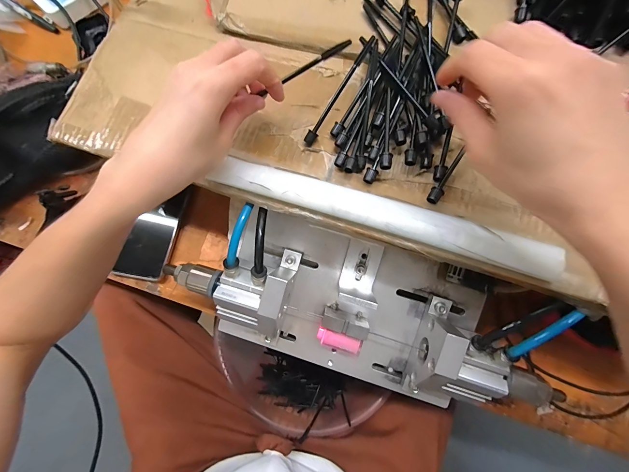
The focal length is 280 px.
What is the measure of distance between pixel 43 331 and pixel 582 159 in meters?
0.392

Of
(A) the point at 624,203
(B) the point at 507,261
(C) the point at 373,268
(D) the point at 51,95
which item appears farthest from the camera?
(D) the point at 51,95

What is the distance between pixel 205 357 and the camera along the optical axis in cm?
47.9

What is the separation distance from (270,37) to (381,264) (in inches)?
10.44

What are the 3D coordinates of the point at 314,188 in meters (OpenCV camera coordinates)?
(0.000, -0.039, 0.232)

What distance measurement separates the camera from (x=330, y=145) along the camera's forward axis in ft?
0.844

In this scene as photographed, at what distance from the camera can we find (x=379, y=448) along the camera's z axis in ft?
1.407

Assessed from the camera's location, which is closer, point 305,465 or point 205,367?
point 305,465

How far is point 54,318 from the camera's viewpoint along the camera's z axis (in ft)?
0.780

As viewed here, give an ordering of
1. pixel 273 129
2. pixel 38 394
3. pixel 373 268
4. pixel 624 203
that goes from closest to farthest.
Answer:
pixel 624 203 < pixel 273 129 < pixel 373 268 < pixel 38 394

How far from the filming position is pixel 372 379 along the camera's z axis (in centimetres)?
31.6

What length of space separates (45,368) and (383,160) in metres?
0.638

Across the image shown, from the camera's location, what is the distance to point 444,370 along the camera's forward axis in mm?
246

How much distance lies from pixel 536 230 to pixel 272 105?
0.826ft

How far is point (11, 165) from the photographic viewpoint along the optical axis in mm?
375

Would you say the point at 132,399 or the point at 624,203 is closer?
the point at 624,203

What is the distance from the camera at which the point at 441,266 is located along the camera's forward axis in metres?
0.304

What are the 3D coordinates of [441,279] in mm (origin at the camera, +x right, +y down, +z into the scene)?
(138, 47, 305)

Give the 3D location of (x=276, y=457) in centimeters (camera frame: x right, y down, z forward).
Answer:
(-5.0, 28.8, 36.4)

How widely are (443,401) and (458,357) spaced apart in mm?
110

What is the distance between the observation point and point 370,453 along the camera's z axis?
16.83 inches

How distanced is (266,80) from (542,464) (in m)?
1.380

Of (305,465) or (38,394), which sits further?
(38,394)
